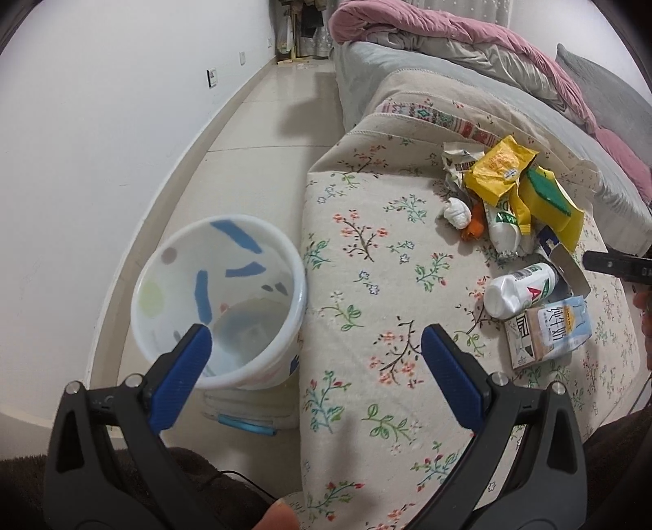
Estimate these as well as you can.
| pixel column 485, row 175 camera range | 22.7 centimetres. |
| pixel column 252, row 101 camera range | 125.0 centimetres. |
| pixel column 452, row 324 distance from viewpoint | 18.5 centimetres. |
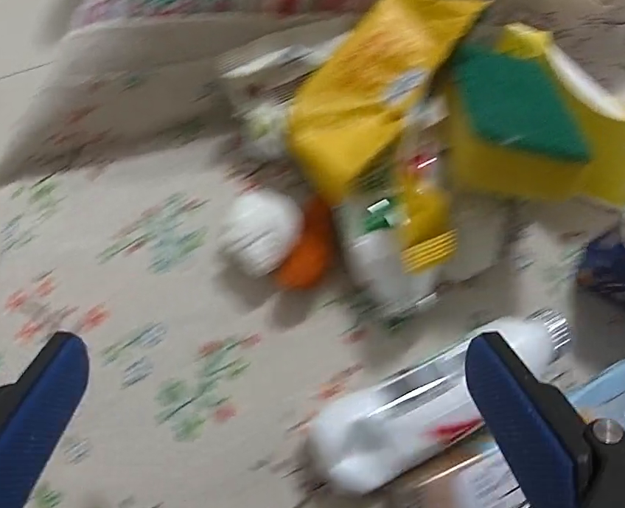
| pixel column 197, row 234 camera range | 22.4 centimetres. |
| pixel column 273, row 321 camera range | 20.6 centimetres. |
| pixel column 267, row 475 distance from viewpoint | 17.3 centimetres. |
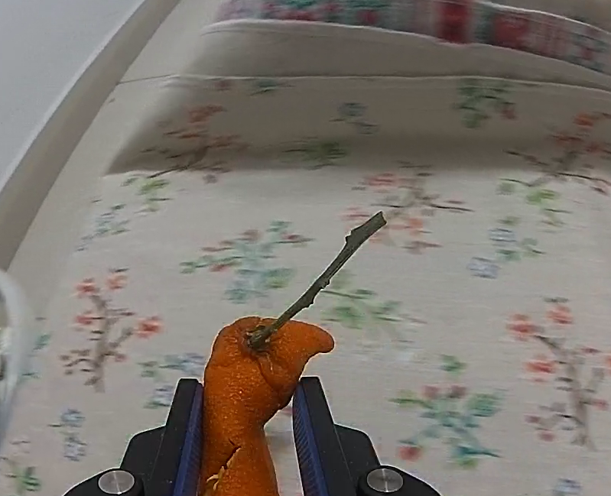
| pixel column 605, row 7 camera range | 16.3 centimetres. |
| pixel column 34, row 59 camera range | 72.1 centimetres. |
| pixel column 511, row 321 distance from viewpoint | 17.6 centimetres. |
